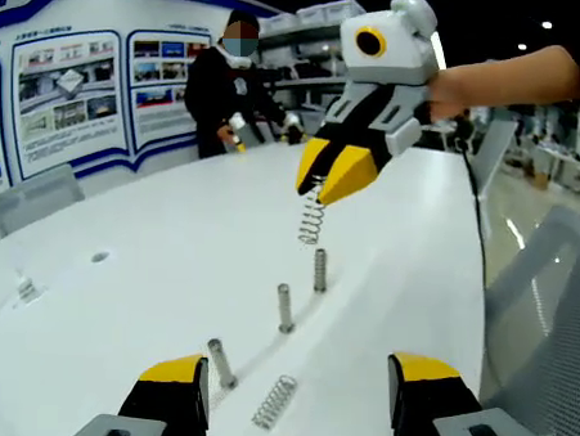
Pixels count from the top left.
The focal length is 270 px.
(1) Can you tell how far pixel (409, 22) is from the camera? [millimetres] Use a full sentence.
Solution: The camera sees pixel (409, 22) at a depth of 160 mm.
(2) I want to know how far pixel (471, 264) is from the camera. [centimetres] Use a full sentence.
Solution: The estimated depth of pixel (471, 264) from the camera is 36.6 cm.
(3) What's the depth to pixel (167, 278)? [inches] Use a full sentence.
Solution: From the viewpoint of this photo, pixel (167, 278) is 14.6 in away.
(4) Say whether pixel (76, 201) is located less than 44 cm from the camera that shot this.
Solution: No.
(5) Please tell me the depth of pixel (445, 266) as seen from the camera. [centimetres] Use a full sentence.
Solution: The depth of pixel (445, 266) is 36.7 cm.
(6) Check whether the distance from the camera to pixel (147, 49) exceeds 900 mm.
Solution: Yes.
